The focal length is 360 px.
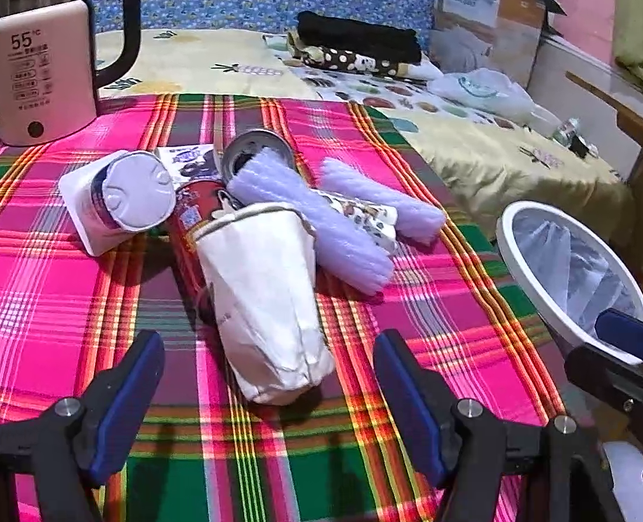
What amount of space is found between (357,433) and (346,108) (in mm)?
440

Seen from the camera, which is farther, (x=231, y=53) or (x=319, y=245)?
(x=231, y=53)

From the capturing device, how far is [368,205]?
250mm

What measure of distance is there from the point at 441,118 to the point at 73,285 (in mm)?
888

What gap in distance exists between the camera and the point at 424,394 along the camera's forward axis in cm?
8.6

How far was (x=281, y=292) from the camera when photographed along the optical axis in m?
0.150

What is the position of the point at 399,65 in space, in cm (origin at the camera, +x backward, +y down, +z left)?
(-105.6, -64.2, -28.3)

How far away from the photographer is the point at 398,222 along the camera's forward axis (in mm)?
280

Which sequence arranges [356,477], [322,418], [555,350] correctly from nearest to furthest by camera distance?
[356,477], [322,418], [555,350]

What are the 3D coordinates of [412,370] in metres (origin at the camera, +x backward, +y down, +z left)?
(-0.096, 0.030, -0.026)

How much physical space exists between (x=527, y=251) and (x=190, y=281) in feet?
1.341

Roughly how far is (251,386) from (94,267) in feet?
0.447

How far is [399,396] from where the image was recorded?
0.310 ft

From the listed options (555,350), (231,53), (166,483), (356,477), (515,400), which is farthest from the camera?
(231,53)

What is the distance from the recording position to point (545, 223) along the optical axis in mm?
403

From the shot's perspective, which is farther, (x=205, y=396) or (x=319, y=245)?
(x=319, y=245)

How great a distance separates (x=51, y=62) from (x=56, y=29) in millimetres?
37

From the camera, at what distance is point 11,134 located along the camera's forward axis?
0.275 metres

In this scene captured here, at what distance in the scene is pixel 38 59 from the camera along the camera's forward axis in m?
0.238

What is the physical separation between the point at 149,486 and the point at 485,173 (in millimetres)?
763

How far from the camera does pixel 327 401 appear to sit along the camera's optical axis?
0.583 feet

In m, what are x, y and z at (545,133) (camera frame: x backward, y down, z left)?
(-1.064, -0.436, -0.831)

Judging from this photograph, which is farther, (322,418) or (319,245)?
(319,245)
